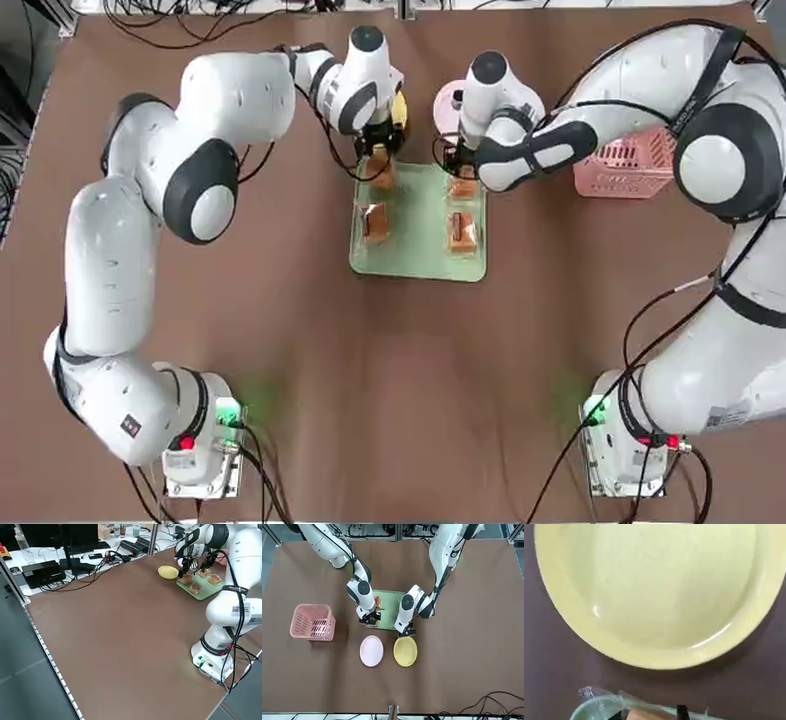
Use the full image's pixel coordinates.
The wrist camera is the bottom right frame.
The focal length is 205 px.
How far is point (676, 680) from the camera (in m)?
0.18
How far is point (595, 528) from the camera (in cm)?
16.1
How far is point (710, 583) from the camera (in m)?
0.17
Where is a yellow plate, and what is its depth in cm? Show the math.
Position in the image: (659, 588)
Edges: (549, 594), (777, 594)
Apparent span = 777 - 549 = 228 px
Physical span ≈ 17.4 cm
Distance = focal length · physical span / apparent span = 205 · 17.4 / 228 = 15.6 cm
